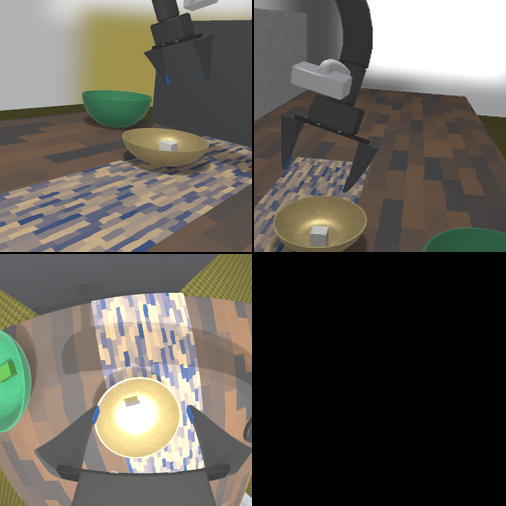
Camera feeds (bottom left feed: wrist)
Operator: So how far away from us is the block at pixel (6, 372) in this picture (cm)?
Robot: Somewhere near 24 centimetres.
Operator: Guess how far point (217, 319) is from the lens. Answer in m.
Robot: Around 0.30 metres.
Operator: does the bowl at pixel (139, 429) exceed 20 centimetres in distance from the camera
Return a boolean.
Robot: True
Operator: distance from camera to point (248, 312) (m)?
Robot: The depth is 0.31 metres.
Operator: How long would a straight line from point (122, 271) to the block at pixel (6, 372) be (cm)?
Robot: Around 58 centimetres.
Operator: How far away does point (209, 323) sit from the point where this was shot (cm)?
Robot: That's 30 centimetres.
